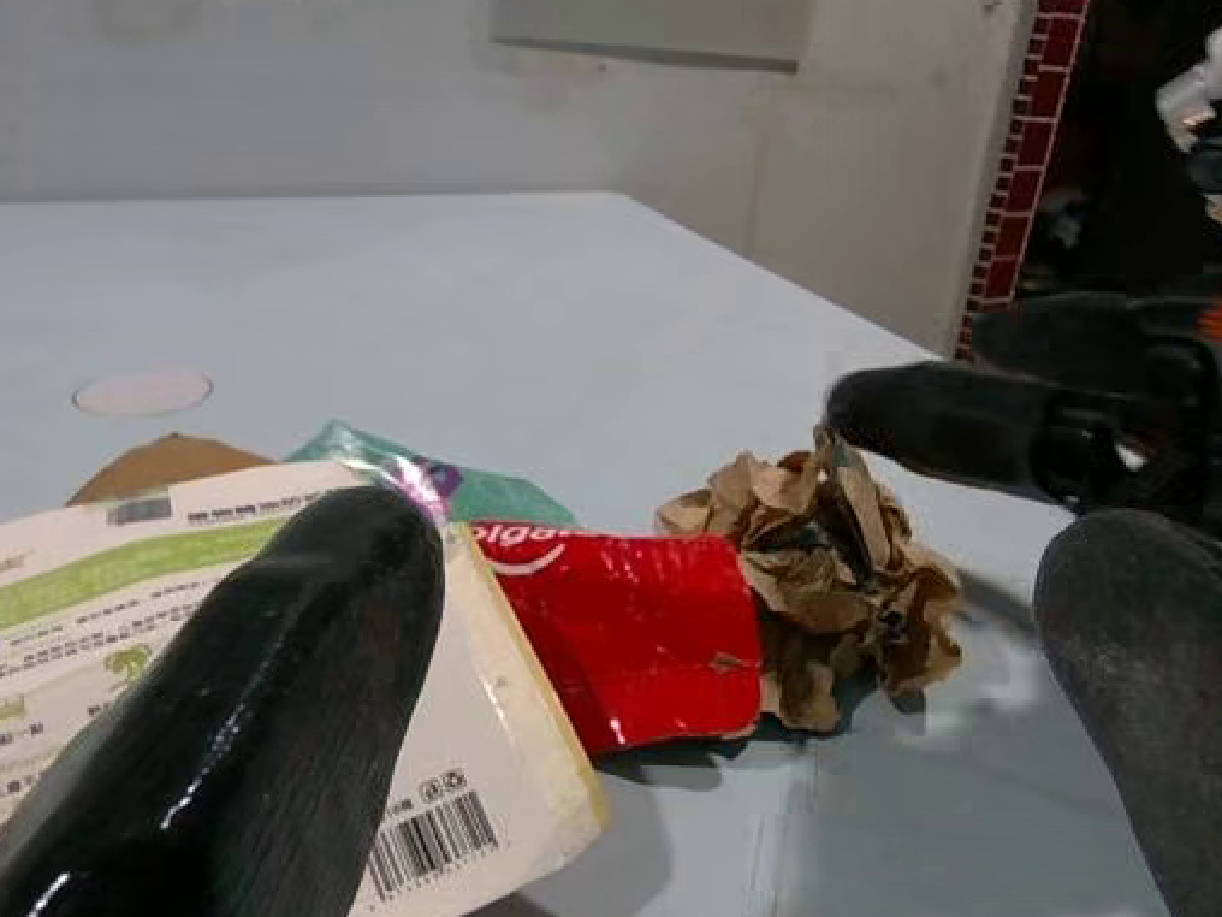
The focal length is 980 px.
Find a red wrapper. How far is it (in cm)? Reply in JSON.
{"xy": [626, 636], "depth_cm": 23.3}
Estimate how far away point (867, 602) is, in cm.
25.1
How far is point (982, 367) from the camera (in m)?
0.26
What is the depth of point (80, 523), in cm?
23.3
